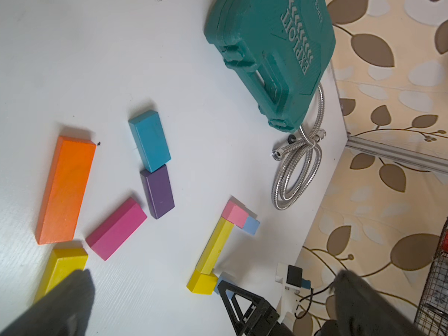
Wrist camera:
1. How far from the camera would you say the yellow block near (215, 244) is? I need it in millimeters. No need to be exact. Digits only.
411
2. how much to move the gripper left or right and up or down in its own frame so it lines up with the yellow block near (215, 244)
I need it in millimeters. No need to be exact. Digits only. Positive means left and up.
[-3, -238]
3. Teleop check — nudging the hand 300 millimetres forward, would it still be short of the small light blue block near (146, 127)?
No
